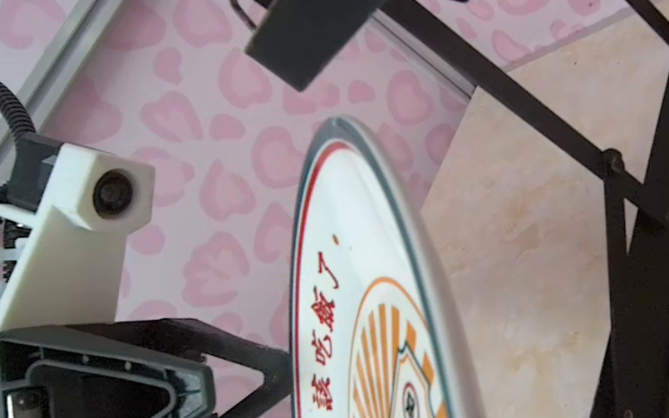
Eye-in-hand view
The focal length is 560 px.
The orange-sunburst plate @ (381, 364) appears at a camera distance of 15.6 centimeters.
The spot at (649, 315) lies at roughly 23.0 centimeters from the camera.
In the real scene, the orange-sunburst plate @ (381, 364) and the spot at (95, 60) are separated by 64.2 centimeters, point to point.
